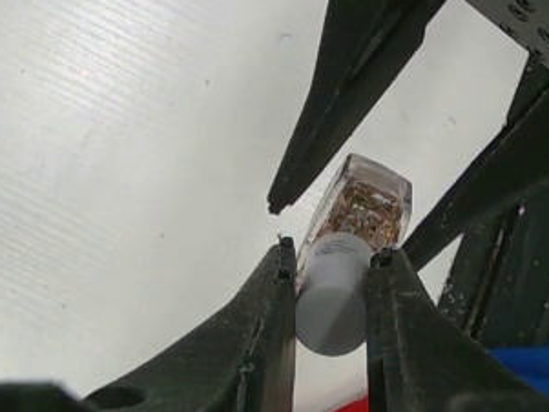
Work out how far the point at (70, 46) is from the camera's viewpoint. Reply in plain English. Estimated at 40.4 cm.
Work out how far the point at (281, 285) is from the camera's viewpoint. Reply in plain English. Estimated at 12.1 cm.
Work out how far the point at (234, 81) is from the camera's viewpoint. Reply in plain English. Estimated at 42.8 cm.
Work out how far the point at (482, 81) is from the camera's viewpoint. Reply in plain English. Estimated at 48.0 cm.
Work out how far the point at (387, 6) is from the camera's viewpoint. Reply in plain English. Estimated at 14.2 cm.
